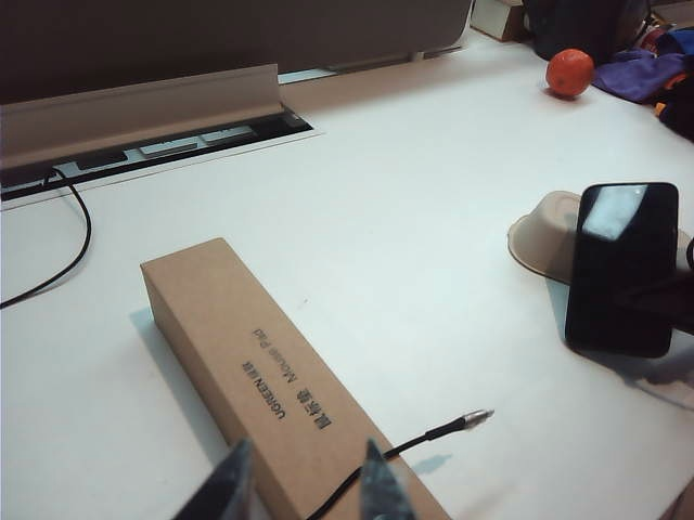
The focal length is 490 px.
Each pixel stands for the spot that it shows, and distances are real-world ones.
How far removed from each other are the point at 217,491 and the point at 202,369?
0.865ft

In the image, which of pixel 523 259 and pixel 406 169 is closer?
pixel 523 259

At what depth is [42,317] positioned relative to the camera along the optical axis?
40.8 centimetres

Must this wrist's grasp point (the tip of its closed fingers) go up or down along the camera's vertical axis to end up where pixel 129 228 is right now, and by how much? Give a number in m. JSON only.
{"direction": "up", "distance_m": 0.072}

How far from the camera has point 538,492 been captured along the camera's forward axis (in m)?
0.344

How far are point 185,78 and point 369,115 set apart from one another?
267 mm

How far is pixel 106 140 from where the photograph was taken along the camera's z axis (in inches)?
24.53

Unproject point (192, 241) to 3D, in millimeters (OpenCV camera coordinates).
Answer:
(-166, -21, 500)

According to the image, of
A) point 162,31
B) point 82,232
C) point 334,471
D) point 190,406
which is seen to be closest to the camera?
point 334,471

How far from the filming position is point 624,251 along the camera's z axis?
465mm

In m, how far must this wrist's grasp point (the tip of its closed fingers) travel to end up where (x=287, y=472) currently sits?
0.193

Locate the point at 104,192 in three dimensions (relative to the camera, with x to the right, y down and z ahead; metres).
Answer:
(-0.276, -0.076, 0.543)

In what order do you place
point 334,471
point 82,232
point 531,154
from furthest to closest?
point 531,154
point 82,232
point 334,471

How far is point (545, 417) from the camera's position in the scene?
0.390 m

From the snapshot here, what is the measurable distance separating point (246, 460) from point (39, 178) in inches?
22.90

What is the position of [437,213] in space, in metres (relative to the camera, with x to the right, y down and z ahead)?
(0.096, -0.056, 0.582)

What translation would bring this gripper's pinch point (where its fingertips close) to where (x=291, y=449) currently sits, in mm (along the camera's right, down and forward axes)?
(-28, 68, 184)

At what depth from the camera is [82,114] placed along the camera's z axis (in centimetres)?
60.2

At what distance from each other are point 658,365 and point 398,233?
0.907 ft

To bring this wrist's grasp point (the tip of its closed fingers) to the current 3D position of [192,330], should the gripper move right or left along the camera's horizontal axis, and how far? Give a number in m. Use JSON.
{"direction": "left", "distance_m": 0.101}

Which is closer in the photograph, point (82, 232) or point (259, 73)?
point (82, 232)

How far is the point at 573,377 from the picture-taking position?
423 mm

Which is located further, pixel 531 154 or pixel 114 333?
pixel 531 154

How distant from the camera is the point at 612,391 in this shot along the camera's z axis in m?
0.416

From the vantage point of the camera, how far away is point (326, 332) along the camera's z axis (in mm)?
430

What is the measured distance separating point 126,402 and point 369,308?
0.212 metres

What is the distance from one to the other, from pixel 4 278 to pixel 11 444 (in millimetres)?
171
